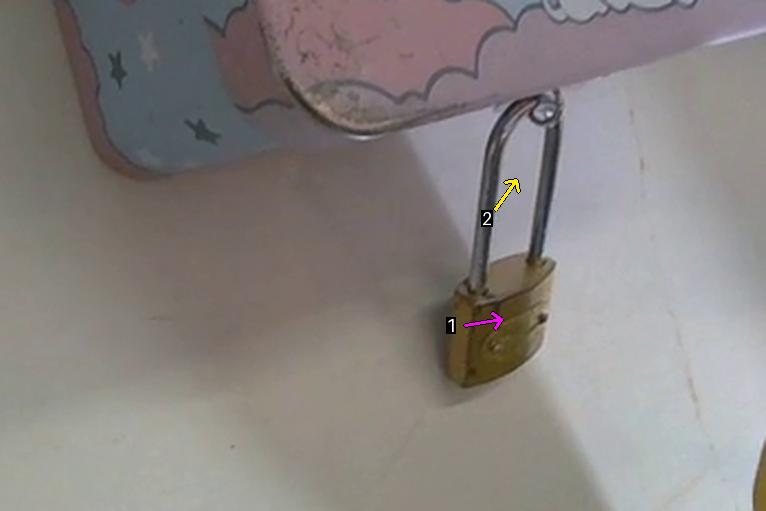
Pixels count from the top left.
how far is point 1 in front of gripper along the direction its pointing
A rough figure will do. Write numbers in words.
ninety-seven millimetres
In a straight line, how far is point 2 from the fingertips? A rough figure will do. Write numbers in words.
one hundred fifty-eight millimetres
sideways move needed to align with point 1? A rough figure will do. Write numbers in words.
right: thirty-three millimetres
